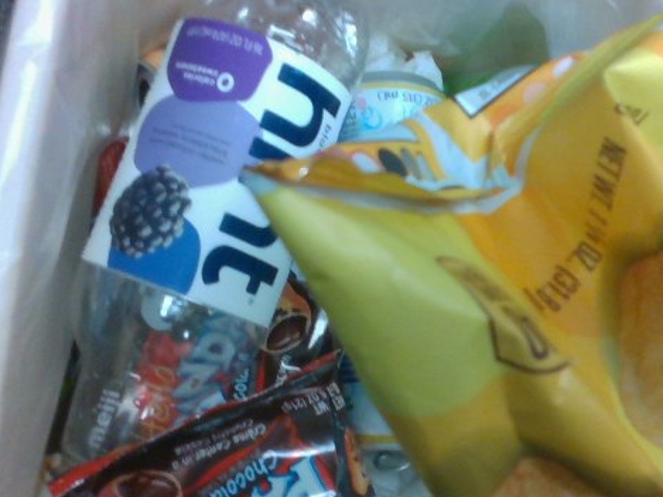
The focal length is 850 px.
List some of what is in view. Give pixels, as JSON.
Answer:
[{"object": "chip bag", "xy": [561, 315]}, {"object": "clear plastic bottle", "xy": [214, 160]}]

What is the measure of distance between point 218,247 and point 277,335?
0.204 ft

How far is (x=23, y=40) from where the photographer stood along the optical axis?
264 millimetres

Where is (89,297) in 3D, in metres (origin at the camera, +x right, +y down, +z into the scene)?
(-0.094, 0.019, 0.340)

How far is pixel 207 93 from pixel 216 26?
0.087ft

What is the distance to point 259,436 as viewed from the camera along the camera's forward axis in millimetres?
324

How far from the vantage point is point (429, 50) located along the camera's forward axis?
0.392 meters

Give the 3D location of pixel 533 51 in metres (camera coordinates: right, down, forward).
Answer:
(0.086, -0.084, 0.362)

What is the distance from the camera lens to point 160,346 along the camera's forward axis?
33.6 centimetres

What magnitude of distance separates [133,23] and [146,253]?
0.103 m

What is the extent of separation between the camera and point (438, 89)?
1.295 ft

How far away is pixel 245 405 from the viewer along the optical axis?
326 mm

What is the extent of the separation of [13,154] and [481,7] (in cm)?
19.3

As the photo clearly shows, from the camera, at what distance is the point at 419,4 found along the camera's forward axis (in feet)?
1.168

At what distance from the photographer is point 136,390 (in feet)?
1.104
